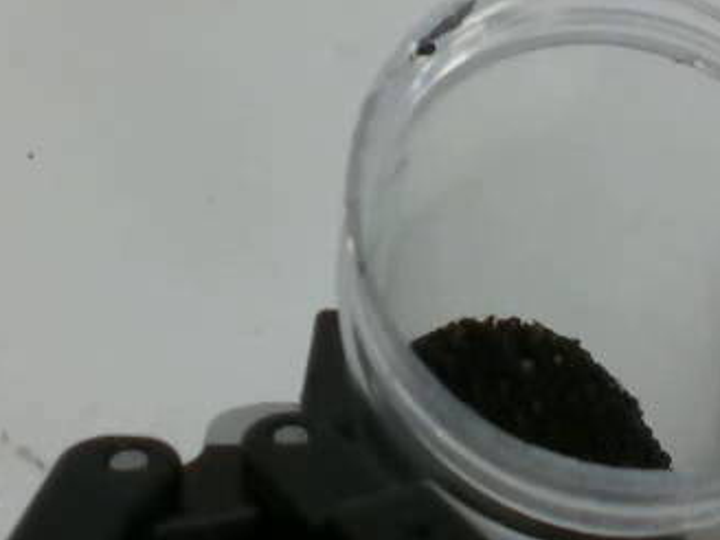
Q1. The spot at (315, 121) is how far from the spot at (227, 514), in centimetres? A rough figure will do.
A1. 50 centimetres

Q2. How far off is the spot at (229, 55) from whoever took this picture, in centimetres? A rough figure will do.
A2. 65 centimetres

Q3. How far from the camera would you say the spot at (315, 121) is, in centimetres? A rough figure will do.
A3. 63 centimetres

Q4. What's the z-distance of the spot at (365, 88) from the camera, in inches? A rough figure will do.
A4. 25 inches

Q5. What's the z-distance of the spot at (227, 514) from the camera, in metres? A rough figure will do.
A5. 0.14 metres

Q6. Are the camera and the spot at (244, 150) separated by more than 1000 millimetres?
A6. no

